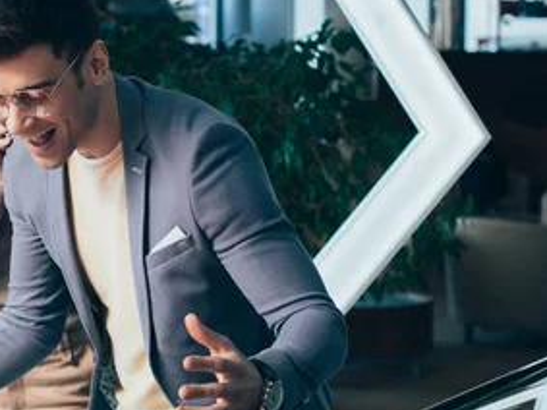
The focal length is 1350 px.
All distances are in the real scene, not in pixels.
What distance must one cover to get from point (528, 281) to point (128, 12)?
8.90ft

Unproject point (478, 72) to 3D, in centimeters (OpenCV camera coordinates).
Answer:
(150, -97, 1004)

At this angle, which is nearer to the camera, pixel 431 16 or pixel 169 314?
pixel 169 314

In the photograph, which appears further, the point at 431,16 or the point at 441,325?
the point at 431,16

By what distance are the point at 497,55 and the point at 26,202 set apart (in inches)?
336

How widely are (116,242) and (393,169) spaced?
1079mm

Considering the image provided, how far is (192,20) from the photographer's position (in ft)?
14.5

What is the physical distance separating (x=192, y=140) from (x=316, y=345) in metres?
0.31

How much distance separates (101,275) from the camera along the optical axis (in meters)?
1.83

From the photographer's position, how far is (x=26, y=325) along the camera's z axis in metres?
1.90

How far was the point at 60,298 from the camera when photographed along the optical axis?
193 cm

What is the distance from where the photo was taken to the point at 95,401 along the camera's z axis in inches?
76.5

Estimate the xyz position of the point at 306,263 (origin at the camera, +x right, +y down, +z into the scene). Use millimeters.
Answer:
(41, 73, 1675)

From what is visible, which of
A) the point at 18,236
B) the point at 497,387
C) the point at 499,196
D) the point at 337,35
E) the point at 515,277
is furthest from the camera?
the point at 499,196

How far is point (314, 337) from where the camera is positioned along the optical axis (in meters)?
1.61

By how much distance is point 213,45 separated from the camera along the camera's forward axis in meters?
4.41

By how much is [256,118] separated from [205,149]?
2.57 meters

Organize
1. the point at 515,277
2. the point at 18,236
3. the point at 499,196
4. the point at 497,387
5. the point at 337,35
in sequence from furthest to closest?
the point at 499,196
the point at 515,277
the point at 337,35
the point at 18,236
the point at 497,387

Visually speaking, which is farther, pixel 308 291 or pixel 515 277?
pixel 515 277

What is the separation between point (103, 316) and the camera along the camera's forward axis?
6.10ft

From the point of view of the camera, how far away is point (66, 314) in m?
1.99

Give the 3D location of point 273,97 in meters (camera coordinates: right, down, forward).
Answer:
(0.00, -0.34, 4.33)

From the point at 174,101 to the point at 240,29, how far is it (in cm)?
386
